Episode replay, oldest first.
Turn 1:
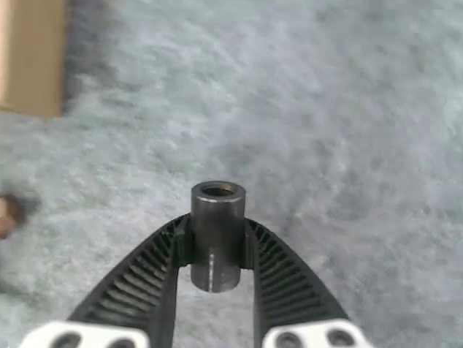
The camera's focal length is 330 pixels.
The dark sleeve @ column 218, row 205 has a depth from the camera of 4 in.
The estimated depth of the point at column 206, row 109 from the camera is 6 in.
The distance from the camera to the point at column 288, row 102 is 6 in.
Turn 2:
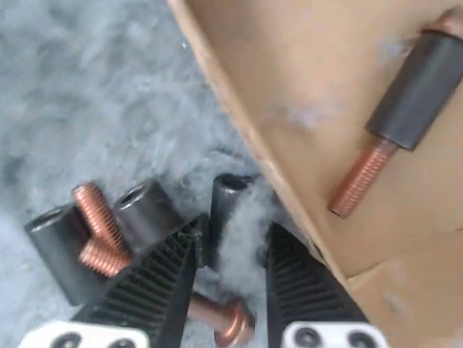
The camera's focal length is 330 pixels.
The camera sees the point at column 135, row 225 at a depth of 5 in.
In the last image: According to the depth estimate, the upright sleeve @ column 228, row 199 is 5 in from the camera.
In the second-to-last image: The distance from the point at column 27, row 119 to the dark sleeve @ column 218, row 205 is 4 in.
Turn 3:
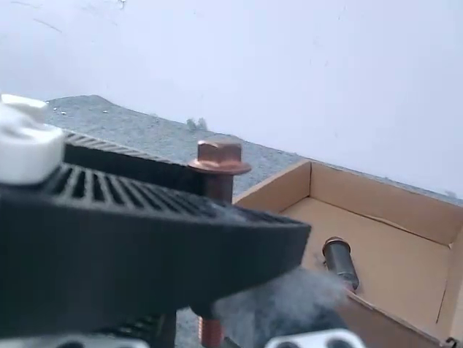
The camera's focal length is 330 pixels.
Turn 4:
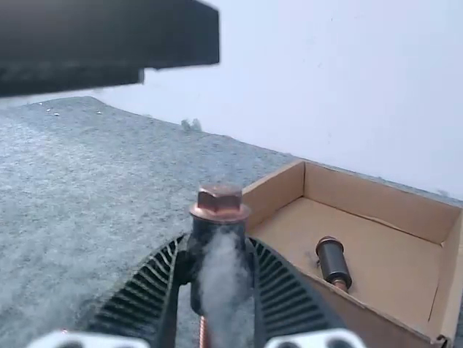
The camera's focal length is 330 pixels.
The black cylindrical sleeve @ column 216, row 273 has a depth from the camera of 4 in.
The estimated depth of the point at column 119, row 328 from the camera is 3 in.
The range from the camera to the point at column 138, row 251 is 10 in.
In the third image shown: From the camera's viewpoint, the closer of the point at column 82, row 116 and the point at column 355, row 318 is the point at column 355, row 318.
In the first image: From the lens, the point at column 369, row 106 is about 6 in away.
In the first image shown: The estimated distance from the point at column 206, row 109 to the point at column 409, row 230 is 4 in.
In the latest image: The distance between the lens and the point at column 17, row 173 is 14 in.
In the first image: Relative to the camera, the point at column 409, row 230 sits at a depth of 6 in.
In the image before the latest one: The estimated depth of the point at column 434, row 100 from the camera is 14 in.
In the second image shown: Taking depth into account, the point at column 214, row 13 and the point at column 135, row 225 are 3 in apart.
